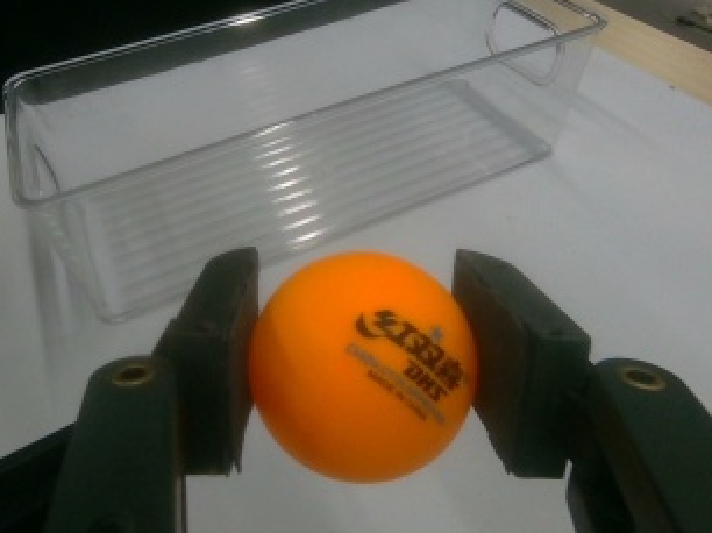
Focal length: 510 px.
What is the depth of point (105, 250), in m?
0.20
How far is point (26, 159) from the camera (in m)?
0.20
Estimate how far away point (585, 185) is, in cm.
26.1
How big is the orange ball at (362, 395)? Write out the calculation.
Physical span ≈ 3.3 cm
Endpoints: (362, 252), (362, 480)
Span in pixels = 480 − 252 = 228 px
